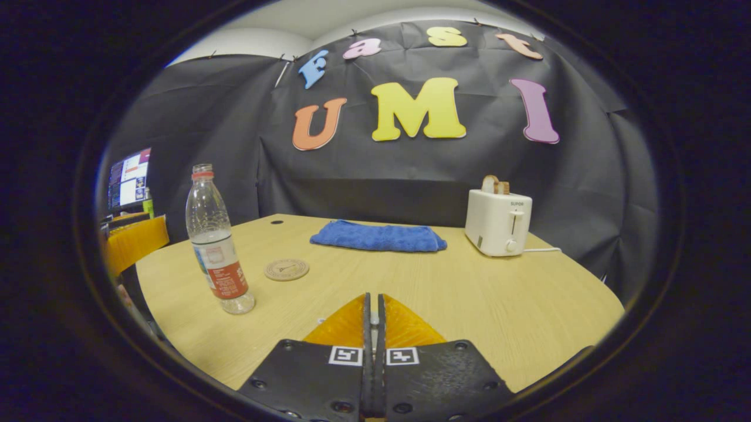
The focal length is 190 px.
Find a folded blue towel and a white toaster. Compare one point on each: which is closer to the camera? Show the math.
Folded blue towel: at (378, 236), depth ≈ 50.0 cm
White toaster: at (497, 223), depth ≈ 35.4 cm
Compare the depths: 35.4 < 50.0
Closer to the camera: white toaster
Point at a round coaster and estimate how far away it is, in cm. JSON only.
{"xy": [286, 269], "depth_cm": 31.7}
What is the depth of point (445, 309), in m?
0.221
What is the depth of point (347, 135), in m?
0.702
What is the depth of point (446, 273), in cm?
32.4
